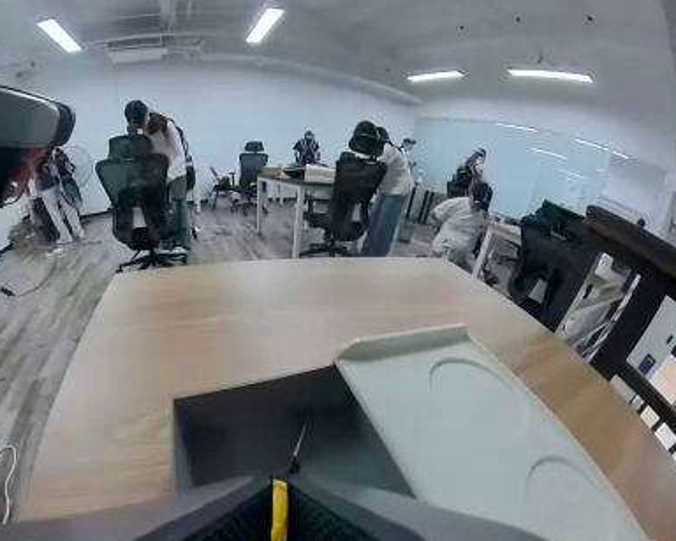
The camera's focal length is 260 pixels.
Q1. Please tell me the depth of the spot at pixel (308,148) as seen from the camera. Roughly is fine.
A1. 450 cm, roughly.

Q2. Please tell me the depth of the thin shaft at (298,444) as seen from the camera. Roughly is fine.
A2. 18 cm, roughly.

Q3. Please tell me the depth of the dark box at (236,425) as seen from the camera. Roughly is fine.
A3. 17 cm, roughly.

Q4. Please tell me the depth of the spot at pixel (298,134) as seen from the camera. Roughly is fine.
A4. 507 cm, roughly.

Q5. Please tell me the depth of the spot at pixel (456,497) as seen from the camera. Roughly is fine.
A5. 11 cm, roughly.

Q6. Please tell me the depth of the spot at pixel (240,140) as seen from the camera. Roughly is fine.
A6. 464 cm, roughly.

